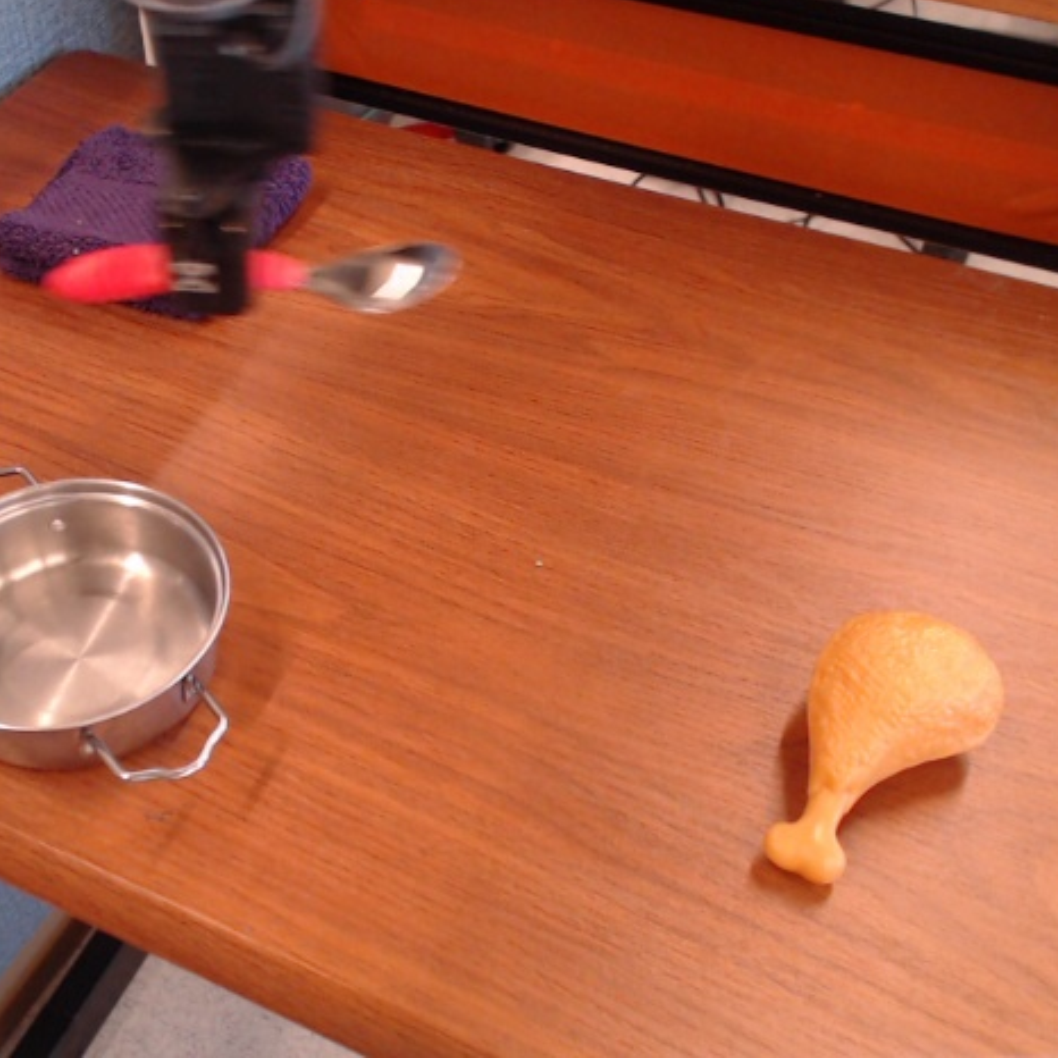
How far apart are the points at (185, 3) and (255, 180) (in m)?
0.084
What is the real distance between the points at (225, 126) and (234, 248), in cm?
3.7
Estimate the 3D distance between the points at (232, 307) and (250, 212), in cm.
4.4
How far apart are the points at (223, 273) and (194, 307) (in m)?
0.018
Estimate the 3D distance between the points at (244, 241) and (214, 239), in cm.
1.6
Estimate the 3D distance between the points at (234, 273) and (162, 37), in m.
0.080
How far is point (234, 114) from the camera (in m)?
0.405
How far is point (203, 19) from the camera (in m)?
0.378
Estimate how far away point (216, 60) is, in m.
0.393
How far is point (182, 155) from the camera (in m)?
0.406
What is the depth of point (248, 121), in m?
0.407
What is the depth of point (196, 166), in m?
0.402
